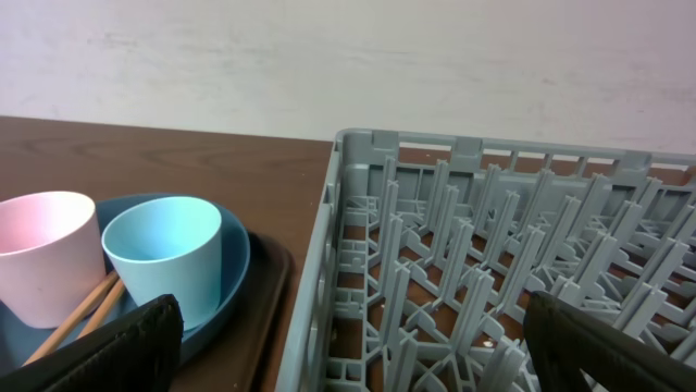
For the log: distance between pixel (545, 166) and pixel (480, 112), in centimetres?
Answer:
20.3 cm
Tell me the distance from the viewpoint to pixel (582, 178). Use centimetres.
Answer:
40.9 cm
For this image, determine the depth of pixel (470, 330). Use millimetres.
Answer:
249 mm
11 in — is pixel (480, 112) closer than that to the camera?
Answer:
no
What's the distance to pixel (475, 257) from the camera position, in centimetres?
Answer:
36.7 cm
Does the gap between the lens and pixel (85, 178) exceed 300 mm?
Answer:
yes
